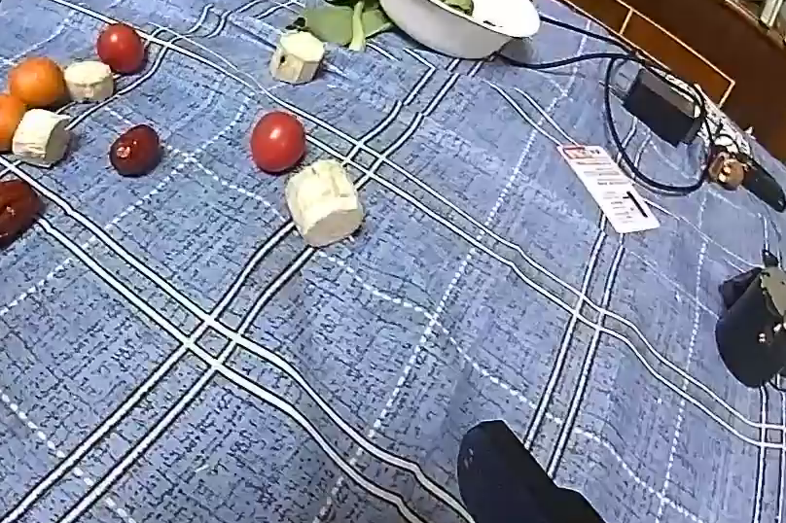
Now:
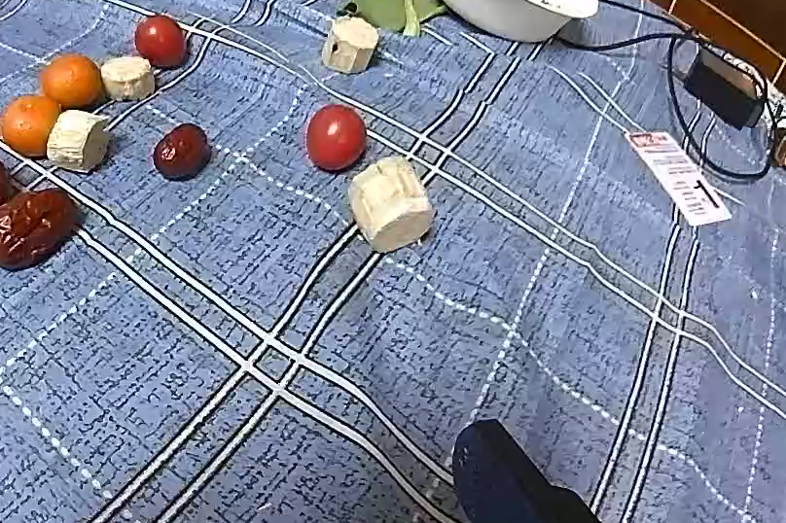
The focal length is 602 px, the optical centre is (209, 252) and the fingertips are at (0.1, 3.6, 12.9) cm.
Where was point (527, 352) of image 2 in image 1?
[448, 339]
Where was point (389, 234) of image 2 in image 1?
[320, 230]
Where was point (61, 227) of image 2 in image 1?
[23, 215]
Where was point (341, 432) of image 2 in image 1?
[272, 402]
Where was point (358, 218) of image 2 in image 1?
[294, 215]
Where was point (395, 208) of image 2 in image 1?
[326, 206]
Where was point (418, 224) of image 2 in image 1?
[348, 221]
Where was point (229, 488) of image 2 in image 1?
[170, 451]
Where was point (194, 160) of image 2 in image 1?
[146, 159]
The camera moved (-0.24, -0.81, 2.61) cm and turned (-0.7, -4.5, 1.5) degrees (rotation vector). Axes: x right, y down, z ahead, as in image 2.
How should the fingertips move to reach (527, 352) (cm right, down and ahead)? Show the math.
Same point in image 1: (448, 339)
Lens distortion: too large to triangulate
Depth ≈ 22.6 cm
Right of the camera ≈ 13.4 cm
Down from the camera ≈ 4.2 cm
From the fingertips = (right, down, depth) - fingertips = (13.4, 4.2, 22.6) - (0.1, 3.6, 12.9) = (13.3, 0.6, 9.7) cm
Between the fingers? no
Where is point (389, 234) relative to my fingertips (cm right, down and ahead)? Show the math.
Same point in image 1: (320, 230)
Lens distortion: too large to triangulate
Depth ≈ 25.2 cm
Right of the camera ≈ 7.8 cm
Down from the camera ≈ -0.8 cm
From the fingertips = (right, down, depth) - fingertips = (7.8, -0.8, 25.2) - (0.1, 3.6, 12.9) = (7.7, -4.4, 12.3) cm
Between the fingers? no
